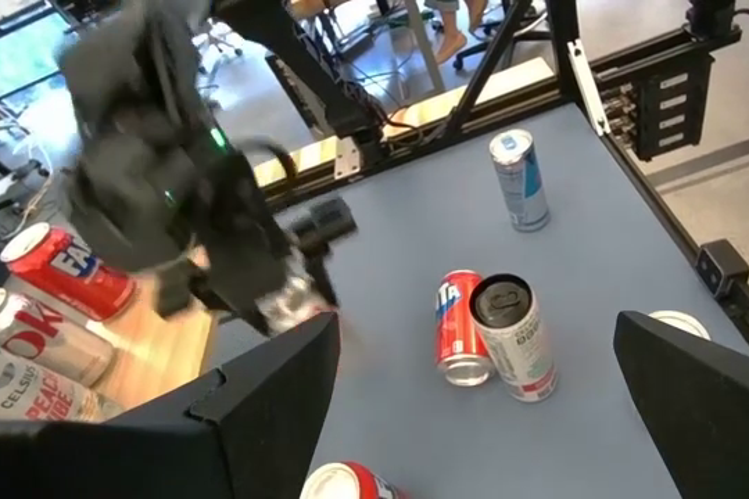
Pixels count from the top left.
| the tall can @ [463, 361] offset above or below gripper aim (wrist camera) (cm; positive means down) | 20.0 |
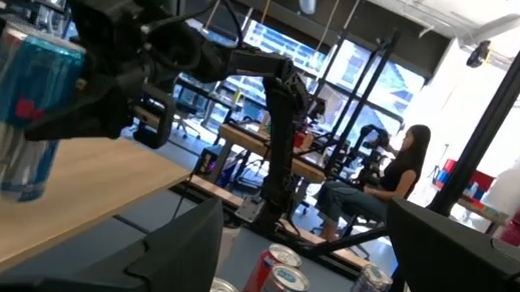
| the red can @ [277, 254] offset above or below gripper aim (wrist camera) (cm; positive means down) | 25.2 |
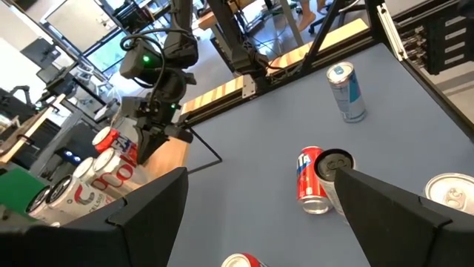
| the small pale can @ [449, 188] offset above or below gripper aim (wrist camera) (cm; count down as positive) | 9.0 |
